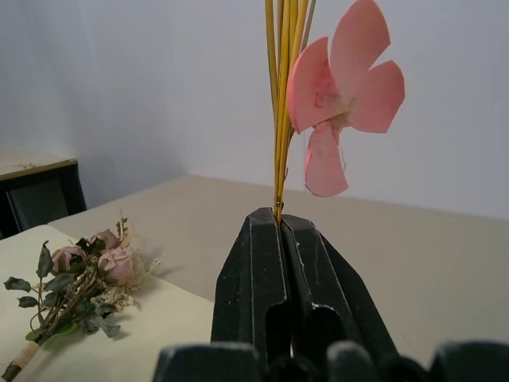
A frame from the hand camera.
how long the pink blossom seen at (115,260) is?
46 mm
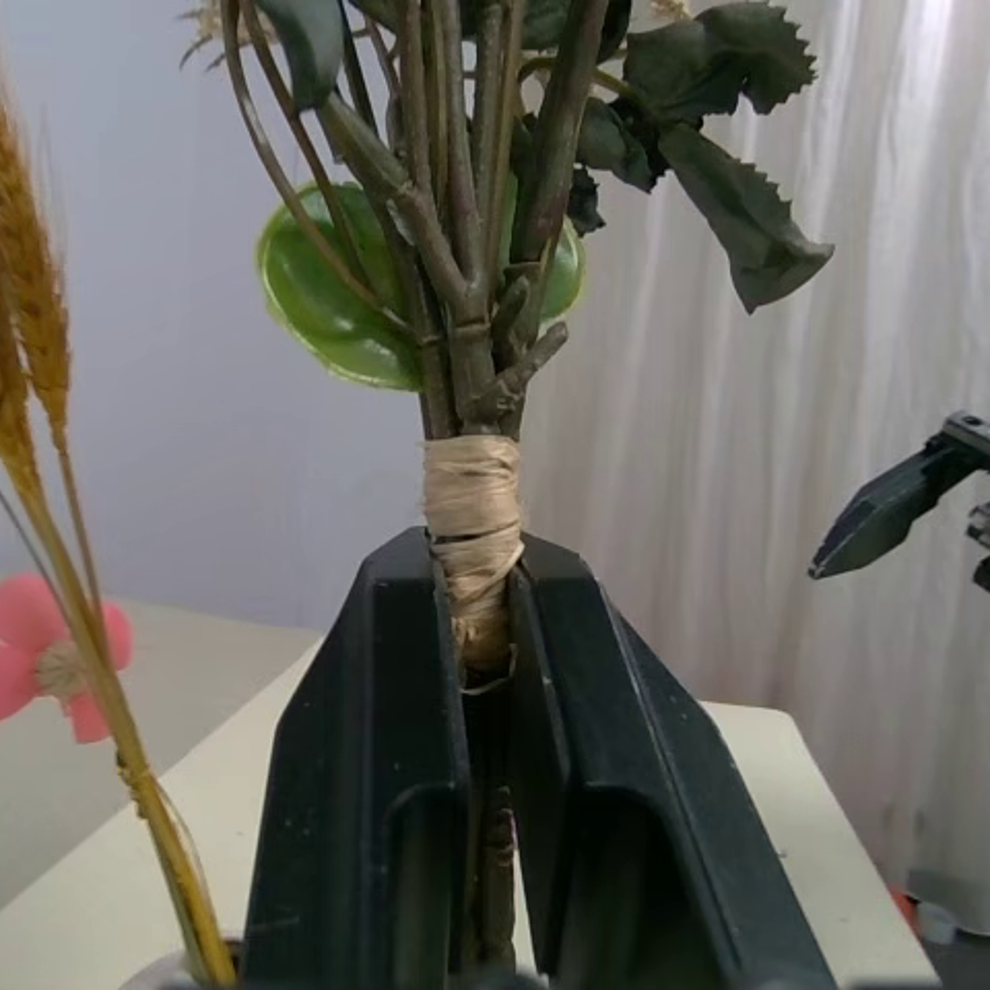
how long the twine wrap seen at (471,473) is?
25 mm
